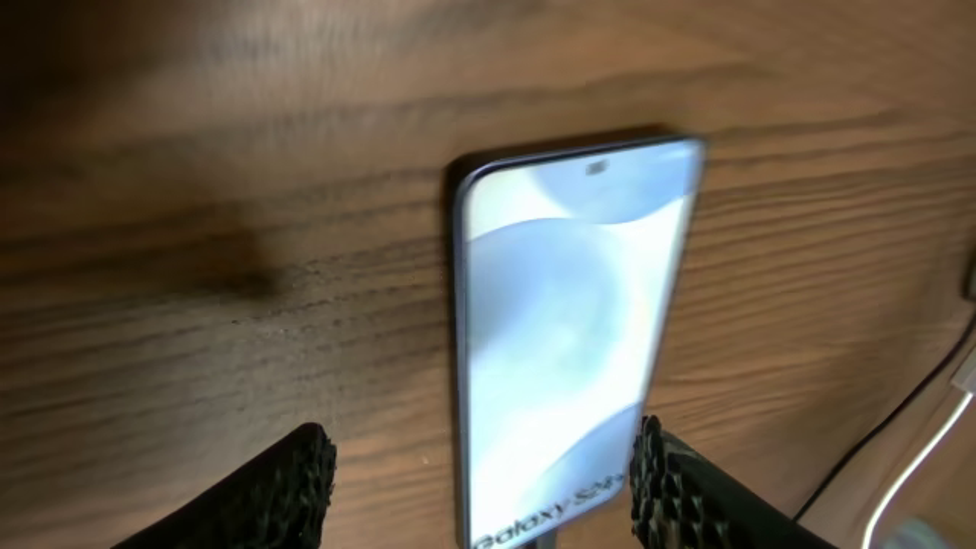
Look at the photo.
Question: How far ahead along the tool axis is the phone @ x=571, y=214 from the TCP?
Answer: ~0.050 m

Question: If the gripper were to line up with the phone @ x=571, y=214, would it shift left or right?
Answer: Right

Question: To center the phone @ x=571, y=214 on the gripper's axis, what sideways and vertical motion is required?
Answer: Right 0.022 m / up 0.031 m

